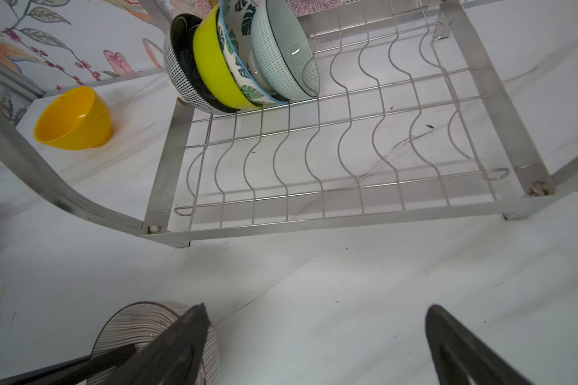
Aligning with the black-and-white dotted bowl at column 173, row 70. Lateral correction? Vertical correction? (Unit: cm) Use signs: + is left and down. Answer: +15.1, -8.7
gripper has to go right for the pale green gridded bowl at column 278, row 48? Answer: No
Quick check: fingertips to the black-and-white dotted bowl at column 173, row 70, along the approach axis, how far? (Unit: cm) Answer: 21.8
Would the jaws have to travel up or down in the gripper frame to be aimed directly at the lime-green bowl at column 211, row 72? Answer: up
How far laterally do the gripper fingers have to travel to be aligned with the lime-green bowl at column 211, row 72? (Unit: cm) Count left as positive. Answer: +10.8
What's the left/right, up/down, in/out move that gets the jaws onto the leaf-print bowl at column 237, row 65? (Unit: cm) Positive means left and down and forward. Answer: +7.6, -9.1, +20.4
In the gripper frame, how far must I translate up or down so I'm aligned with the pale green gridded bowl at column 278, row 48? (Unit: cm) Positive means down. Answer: -10.5
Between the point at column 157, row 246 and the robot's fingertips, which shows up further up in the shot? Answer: The point at column 157, row 246
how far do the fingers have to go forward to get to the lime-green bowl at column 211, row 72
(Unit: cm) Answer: 21.6
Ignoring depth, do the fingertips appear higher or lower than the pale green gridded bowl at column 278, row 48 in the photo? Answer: Lower
